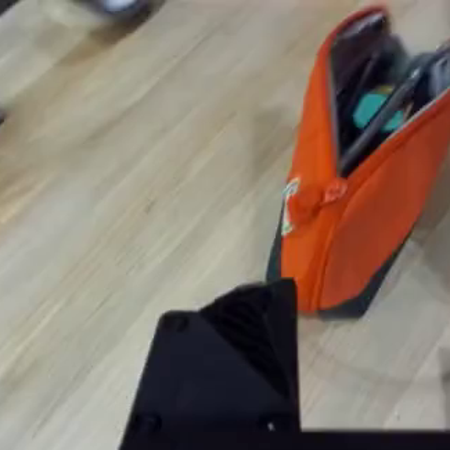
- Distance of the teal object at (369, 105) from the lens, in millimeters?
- around 389 millimetres
